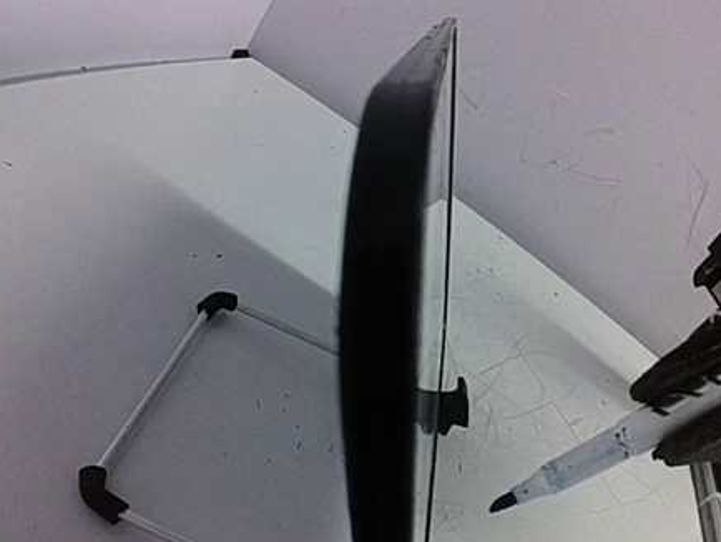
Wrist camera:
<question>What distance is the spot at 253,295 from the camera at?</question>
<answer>0.358 meters</answer>
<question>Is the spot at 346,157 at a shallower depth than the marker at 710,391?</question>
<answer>nope</answer>
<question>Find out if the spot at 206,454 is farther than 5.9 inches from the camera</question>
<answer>yep</answer>
